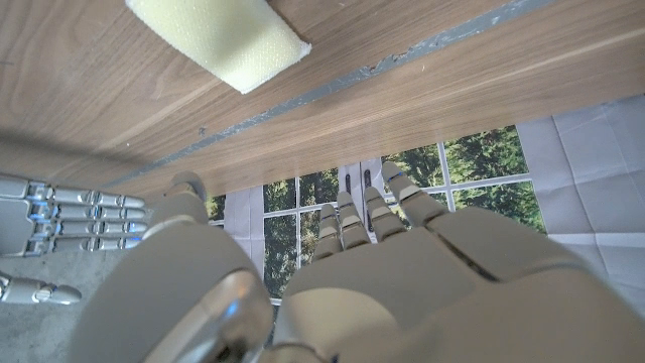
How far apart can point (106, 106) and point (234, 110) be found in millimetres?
139

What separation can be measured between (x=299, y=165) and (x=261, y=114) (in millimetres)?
210

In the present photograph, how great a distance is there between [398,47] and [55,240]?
451mm

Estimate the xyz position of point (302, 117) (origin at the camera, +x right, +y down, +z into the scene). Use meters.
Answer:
(-0.020, -0.087, 0.306)

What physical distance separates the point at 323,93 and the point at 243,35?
0.10 m

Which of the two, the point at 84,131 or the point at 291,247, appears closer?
the point at 84,131

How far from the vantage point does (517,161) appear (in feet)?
1.21

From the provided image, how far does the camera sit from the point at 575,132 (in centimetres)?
34.2

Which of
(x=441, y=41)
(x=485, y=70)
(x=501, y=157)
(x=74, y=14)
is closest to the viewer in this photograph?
(x=74, y=14)

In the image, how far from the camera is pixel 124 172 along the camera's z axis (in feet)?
1.50

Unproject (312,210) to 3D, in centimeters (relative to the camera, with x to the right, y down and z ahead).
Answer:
(-1.1, 5.1, 53.4)

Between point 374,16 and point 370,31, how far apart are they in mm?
13

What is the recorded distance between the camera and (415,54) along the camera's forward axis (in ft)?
0.71

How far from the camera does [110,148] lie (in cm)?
35.6

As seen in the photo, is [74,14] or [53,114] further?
[53,114]

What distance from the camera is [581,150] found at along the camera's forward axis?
0.34 meters

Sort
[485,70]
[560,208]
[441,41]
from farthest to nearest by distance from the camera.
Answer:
[560,208] > [485,70] > [441,41]

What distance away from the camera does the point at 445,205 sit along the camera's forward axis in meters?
0.40

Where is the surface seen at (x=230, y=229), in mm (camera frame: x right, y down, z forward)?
(-260, 116, 668)

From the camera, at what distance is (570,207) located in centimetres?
32.8

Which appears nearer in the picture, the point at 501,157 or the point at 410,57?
the point at 410,57

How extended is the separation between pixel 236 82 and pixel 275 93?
0.162 ft

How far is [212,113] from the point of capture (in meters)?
0.28
